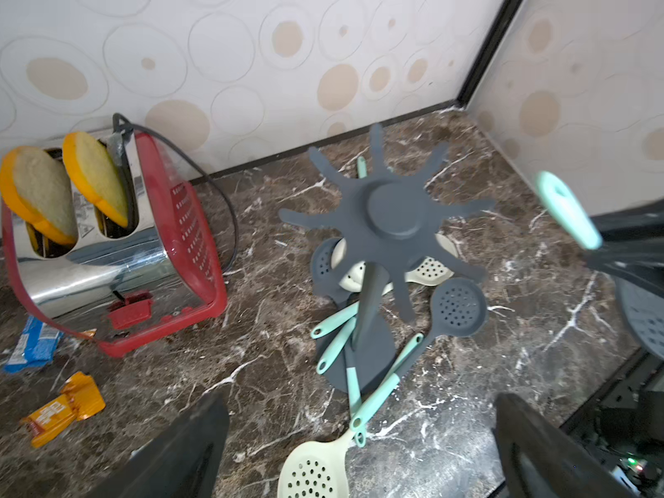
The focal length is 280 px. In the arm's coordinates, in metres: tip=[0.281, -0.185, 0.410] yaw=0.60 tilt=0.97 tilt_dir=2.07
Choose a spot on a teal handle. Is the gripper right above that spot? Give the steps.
Teal handle: at (557, 196)
Where the gripper would land: (323, 406)
Gap right in the picture: about 0.108 m
Gap up in the picture: about 0.093 m
Picture right, in the arm's axes = (cos(yaw), sin(yaw)) = (cos(0.60), sin(0.60)) = (0.825, 0.565)
Picture up, in the arm's axes = (-sin(yaw), cos(yaw)) = (-0.565, 0.825)
Move = gap right * picture right + gap up * picture up = 0.108 * (0.825, 0.565) + 0.093 * (-0.565, 0.825) = (0.037, 0.138) m
Goal = tip + move = (0.281, -0.185) + (0.037, 0.138) = (0.318, -0.047) m
Length of the move = sqrt(0.037^2 + 0.138^2) = 0.143 m
Lined up (within 0.02 m)? 0.143 >= 0.02, so no
